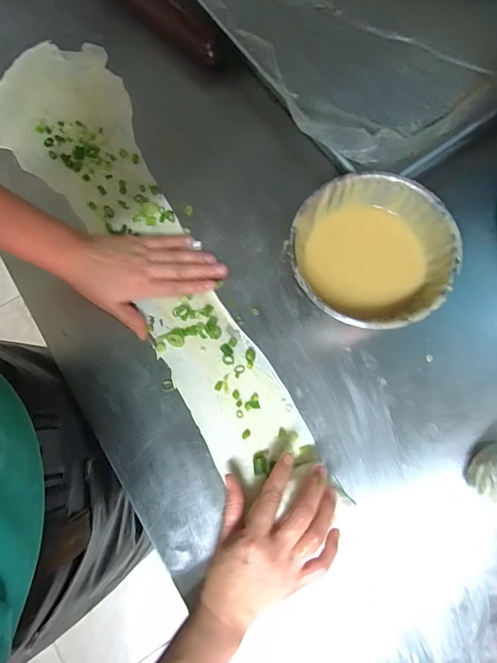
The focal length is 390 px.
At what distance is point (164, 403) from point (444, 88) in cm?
53.8

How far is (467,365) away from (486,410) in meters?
0.051

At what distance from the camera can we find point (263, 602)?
34.0 cm

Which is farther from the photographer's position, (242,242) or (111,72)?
(111,72)

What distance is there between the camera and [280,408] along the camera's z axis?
424 mm

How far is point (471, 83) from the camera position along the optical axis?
0.504m

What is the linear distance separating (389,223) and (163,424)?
0.336 m

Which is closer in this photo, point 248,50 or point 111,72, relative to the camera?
point 248,50

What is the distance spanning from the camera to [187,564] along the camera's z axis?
395mm

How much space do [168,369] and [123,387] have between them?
56mm

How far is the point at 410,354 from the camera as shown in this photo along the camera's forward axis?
43.7 cm

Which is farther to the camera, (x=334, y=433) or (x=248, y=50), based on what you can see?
(x=248, y=50)

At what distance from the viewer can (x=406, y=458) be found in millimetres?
408

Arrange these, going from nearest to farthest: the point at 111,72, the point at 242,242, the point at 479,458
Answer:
the point at 479,458, the point at 242,242, the point at 111,72

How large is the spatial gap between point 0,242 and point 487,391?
527 mm

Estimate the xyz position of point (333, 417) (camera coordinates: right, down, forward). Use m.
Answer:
(0.094, 0.094, 0.424)

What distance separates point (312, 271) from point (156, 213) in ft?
0.694

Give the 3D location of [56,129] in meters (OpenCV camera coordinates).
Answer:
(-0.261, -0.275, 0.524)

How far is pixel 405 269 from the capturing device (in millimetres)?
424

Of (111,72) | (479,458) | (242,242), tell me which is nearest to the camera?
(479,458)

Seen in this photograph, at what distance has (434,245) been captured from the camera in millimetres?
409

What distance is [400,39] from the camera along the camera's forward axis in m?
0.529

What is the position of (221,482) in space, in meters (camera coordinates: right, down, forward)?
(-0.029, 0.162, 0.413)
